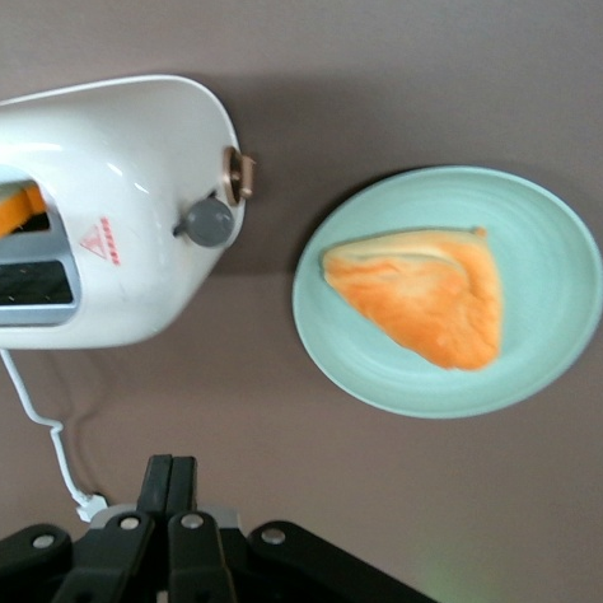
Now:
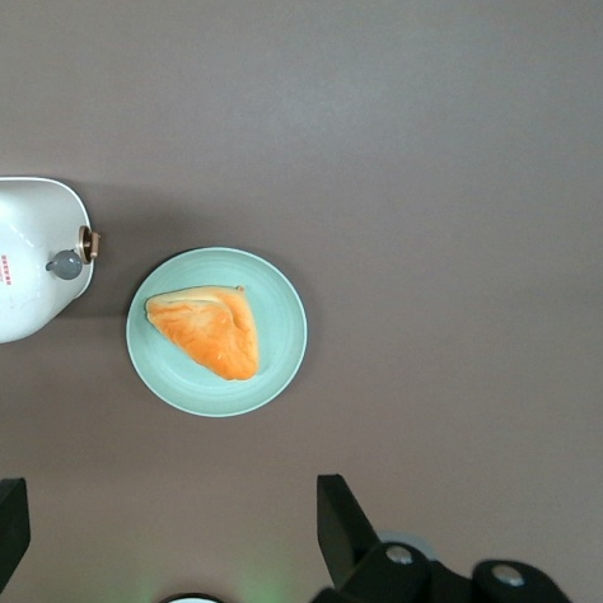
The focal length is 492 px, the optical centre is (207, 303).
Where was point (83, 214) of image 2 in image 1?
[226, 127]
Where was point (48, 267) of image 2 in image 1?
[178, 230]
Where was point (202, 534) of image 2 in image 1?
[387, 543]
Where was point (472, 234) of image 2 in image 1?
out of view
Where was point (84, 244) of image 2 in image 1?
[231, 177]
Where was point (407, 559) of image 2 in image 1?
on the gripper
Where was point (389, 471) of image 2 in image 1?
out of view
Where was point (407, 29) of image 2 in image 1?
out of view
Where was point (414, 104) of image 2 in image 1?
out of view
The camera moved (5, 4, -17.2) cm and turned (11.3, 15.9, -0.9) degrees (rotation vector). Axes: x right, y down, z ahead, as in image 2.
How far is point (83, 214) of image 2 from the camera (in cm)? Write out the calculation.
Same point in image 1: (226, 127)
Lens distortion: small
With the camera's turn undone = (226, 127) rotated by (-11.3, -15.9, 0.9) degrees = (91, 227)
Disparity in y = 227 − 214 = 13 px
Pixels from centre = 227 − 303 = -76 px
Depth = (focal length × move down − pixels from centre × move ahead) ÷ disparity = (492 × 4 − (-76) × (-17.2)) ÷ 13 = (1968 − 1307.2) ÷ 13 = 660.8 ÷ 13 = 50.8 cm
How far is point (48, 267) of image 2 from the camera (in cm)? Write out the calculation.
Same point in image 1: (178, 230)
Lens distortion: small
With the camera's turn undone = (178, 230) rotated by (-11.3, -15.9, 0.9) degrees = (36, 325)
Disparity in y = 325 − 267 = 58 px
Pixels from centre = 325 − 303 = 22 px
Depth = (focal length × move down − pixels from centre × move ahead) ÷ disparity = (492 × 4 − 22 × (-17.2)) ÷ 58 = (1968 − (-378.4)) ÷ 58 = 2346.4 ÷ 58 = 40.5 cm
